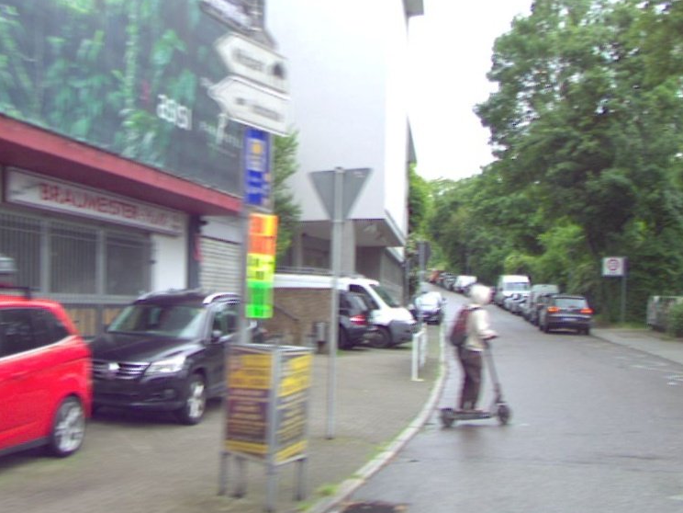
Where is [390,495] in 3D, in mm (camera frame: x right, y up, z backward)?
(424, -2075, -8470)

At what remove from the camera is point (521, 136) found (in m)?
49.2

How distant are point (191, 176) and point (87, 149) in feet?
12.2

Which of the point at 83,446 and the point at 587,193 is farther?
the point at 587,193

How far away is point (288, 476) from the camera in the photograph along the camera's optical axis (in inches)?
346

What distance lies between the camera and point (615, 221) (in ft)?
171

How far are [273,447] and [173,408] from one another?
14.6 ft

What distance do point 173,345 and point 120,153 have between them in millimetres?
2971

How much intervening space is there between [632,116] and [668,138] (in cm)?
233

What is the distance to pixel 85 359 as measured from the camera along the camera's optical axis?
31.2 ft

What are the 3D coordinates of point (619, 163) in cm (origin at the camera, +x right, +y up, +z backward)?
(1222, 396, -4676)

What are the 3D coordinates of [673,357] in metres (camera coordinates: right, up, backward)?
(8.78, -2.75, -27.77)

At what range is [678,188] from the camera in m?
45.9

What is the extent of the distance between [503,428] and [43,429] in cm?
659

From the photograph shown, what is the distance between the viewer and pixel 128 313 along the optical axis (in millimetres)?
13046

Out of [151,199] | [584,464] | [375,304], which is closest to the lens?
[584,464]

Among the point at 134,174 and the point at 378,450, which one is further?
the point at 134,174

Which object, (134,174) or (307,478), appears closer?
(307,478)

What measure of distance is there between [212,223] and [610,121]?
31.7 m

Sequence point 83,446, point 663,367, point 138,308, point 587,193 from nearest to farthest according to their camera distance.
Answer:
point 83,446 → point 138,308 → point 663,367 → point 587,193

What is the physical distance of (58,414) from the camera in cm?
887

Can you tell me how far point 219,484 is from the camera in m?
8.19

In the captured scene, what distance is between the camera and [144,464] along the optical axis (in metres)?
8.81
